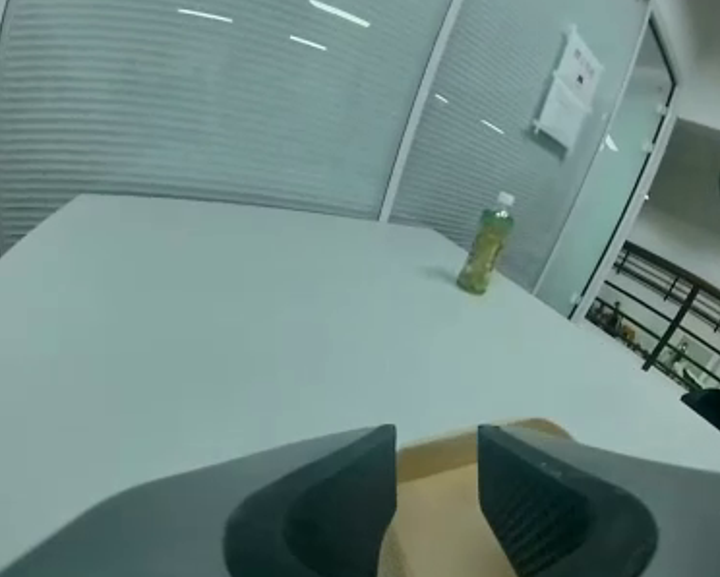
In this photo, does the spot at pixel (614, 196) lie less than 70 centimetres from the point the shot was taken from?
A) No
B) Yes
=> A
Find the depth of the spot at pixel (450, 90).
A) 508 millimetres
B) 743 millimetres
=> B
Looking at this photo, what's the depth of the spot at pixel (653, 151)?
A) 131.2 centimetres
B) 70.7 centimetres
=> A
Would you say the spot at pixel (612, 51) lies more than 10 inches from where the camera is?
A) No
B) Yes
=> B
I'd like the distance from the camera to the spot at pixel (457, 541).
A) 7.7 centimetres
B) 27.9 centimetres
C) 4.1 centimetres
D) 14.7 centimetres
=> D
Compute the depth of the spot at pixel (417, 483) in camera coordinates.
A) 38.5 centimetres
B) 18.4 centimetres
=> B
